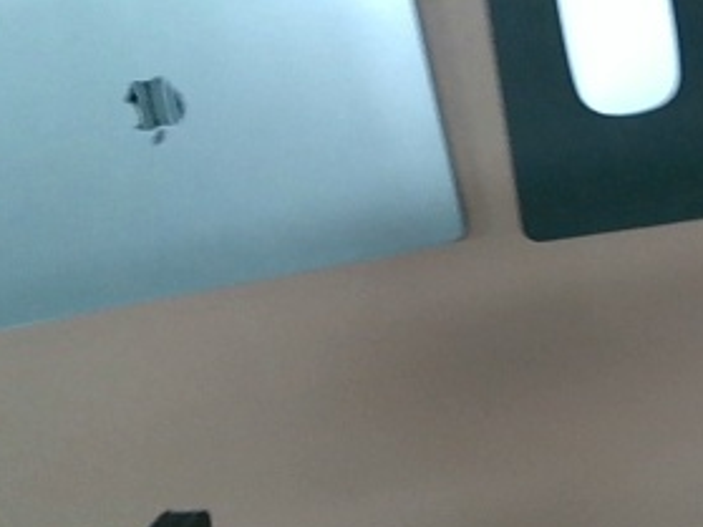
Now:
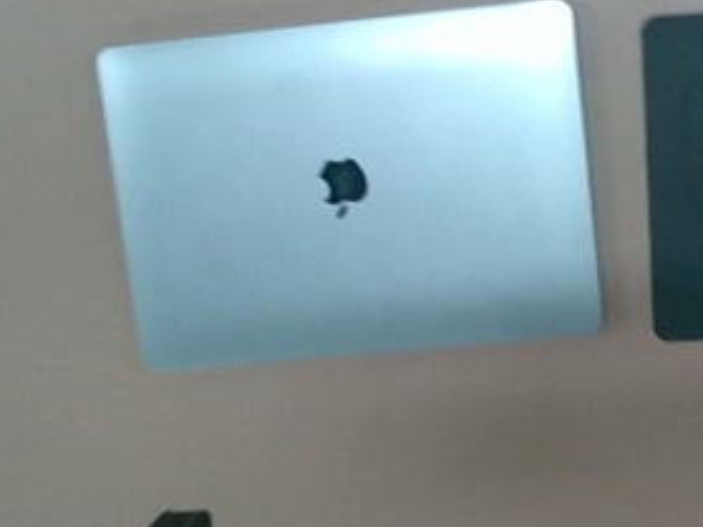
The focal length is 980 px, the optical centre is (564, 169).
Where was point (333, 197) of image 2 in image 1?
[146, 123]
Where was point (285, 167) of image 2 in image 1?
[87, 94]
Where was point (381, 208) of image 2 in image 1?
[201, 129]
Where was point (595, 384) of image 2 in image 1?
[466, 296]
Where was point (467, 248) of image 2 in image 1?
[304, 163]
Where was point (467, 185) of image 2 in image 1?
[294, 93]
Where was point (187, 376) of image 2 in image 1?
[18, 336]
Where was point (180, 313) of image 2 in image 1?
out of view
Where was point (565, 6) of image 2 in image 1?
out of view
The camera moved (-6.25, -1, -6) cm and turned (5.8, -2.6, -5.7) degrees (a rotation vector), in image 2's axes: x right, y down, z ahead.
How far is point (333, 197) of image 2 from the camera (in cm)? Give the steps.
In image 1: (146, 123)
Lens distortion: small
With the camera's turn undone = (146, 123) rotated by (-5.8, 2.6, 5.7) degrees = (200, 184)
Disparity in x = 200 - 333 = -133 px
Pixels from centre = 200 - 564 = -364 px
Depth = (focal length × move right - pixels from centre × move ahead) / disparity = (980 × (-6.25) - (-364) × (-6)) / (-133) = (-6125 - 2184) / (-133) = -8309 / (-133) = 62.5 cm
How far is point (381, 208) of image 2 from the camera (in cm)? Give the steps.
In image 1: (201, 129)
Lens distortion: small
With the camera's turn undone = (201, 129) rotated by (-5.8, 2.6, 5.7) degrees = (252, 195)
Disparity in x = 252 - 381 = -129 px
Pixels from centre = 252 - 564 = -312 px
Depth = (focal length × move right - pixels from centre × move ahead) / disparity = (980 × (-6.25) - (-312) × (-6)) / (-129) = (-6125 - 1872) / (-129) = -7997 / (-129) = 62.0 cm
